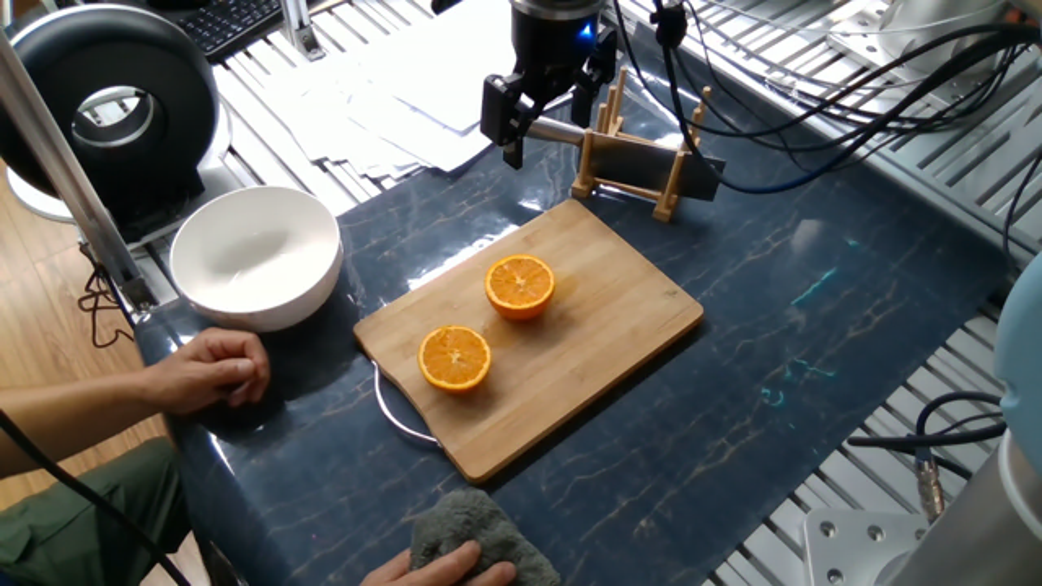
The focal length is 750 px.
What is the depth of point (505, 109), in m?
0.66
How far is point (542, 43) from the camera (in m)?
0.62
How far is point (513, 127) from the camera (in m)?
0.69
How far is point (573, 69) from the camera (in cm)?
67.5
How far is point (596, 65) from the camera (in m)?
0.74
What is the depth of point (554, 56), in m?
0.63
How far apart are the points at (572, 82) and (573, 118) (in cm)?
7.3
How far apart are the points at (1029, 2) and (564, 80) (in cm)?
38.9
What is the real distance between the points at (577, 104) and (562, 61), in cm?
12.1
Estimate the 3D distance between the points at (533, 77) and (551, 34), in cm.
4.8
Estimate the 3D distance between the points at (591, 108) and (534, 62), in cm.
11.6
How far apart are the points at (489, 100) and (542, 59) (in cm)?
5.9
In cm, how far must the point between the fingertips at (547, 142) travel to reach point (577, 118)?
4.4
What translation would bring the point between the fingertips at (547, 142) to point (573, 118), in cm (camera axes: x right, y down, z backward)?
2.7, -2.9, -1.9
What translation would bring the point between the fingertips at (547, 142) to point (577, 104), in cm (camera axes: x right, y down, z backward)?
2.9, -3.8, -0.4
